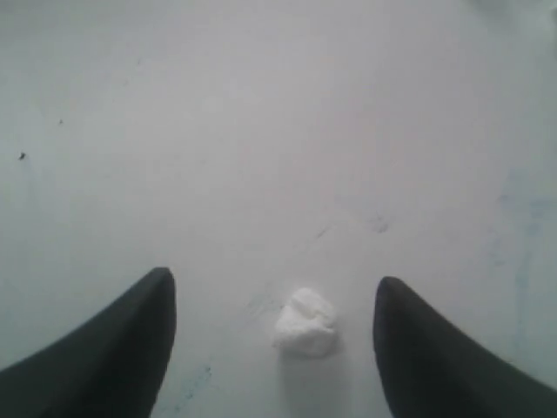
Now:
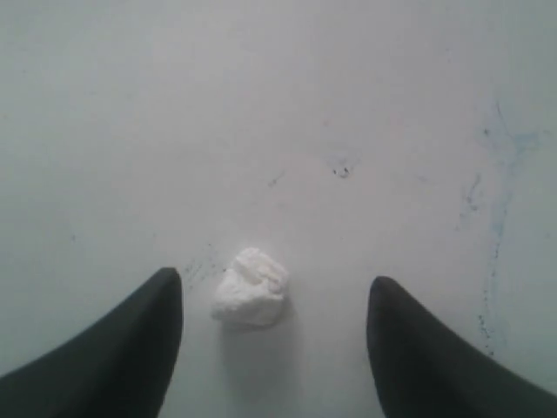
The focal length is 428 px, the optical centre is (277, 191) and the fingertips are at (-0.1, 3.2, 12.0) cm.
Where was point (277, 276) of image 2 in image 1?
[327, 313]
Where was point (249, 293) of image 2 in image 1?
[305, 325]
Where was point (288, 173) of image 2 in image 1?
[334, 227]
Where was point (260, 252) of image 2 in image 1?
[313, 293]
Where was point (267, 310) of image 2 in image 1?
[320, 342]
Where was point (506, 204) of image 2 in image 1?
[527, 260]
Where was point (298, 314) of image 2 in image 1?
[346, 348]
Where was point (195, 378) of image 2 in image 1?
[257, 398]
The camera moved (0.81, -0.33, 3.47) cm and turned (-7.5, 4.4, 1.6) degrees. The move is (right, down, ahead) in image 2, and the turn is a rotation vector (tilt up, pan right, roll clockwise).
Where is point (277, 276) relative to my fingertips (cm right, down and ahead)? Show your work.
Match in image 1: (327, 313)
Lens distortion: small
With the camera's turn undone = (327, 313) rotated by (7.5, -4.4, -1.6) degrees = (295, 253)
Shift in y = 253 - 276 = -23 px
Pixels from centre = 253 - 191 = 62 px
Depth = (focal length · move down - pixels from centre · move ahead) / shift = (428 · (-0.33) - 62 · 3.47) / (-23) = (-141.24 - 215.14) / (-23) = -356.38 / (-23) = 15.5 cm
Right of the camera = (x - centre x) · depth / focal length = (277 - 277) · 15.5 / 428 = 0.0 cm
Down from the camera = (y - centre y) · depth / focal length = (276 - 191) · 15.5 / 428 = 3.1 cm
Offset = (right, down, depth) - fingertips = (0.0, 3.1, 15.5) - (-0.1, 3.2, 12.0) = (0.1, -0.1, 3.5) cm
Would closing now pinch that exact spot? no
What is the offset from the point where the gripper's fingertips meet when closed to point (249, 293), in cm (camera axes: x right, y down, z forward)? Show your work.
Match in image 1: (305, 325)
Lens distortion: small
With the camera's turn undone = (305, 325) rotated by (7.5, -4.4, -1.6) degrees = (275, 265)
Shift in y = 265 - 293 = -28 px
Pixels from centre = 265 - 191 = 74 px
Depth = (focal length · move down - pixels from centre · move ahead) / shift = (428 · (-0.33) - 74 · 3.47) / (-28) = (-141.24 - 256.78) / (-28) = -398.02 / (-28) = 14.2 cm
Right of the camera = (x - centre x) · depth / focal length = (249 - 277) · 14.2 / 428 = -0.9 cm
Down from the camera = (y - centre y) · depth / focal length = (293 - 191) · 14.2 / 428 = 3.4 cm
Offset = (right, down, depth) - fingertips = (-0.9, 3.4, 14.2) - (-0.1, 3.2, 12.0) = (-0.8, 0.2, 2.2) cm
Would closing now pinch that exact spot? no
